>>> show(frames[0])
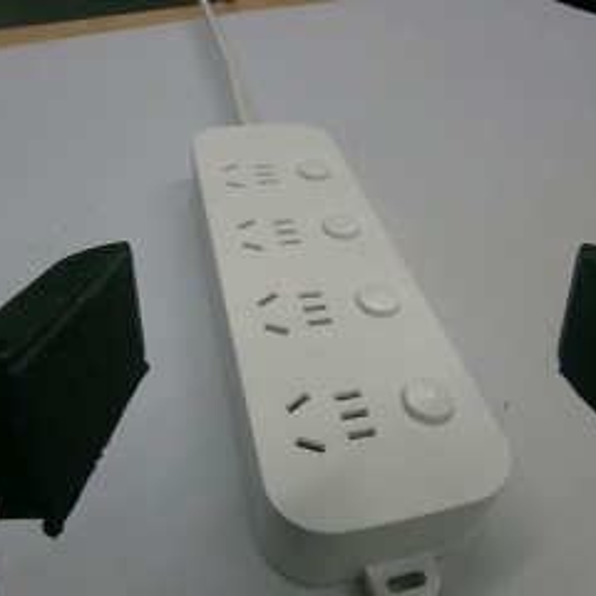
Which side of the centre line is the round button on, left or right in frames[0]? right
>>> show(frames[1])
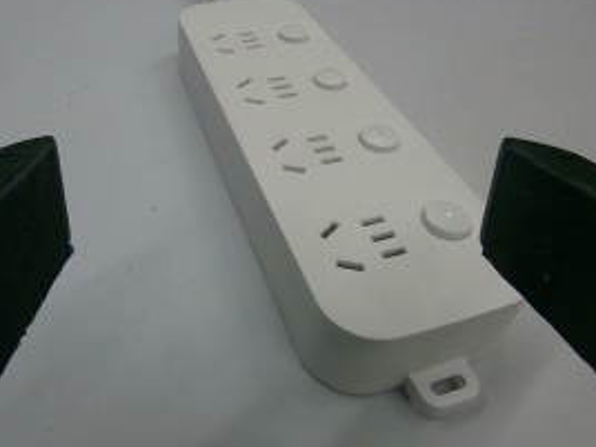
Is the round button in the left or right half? right
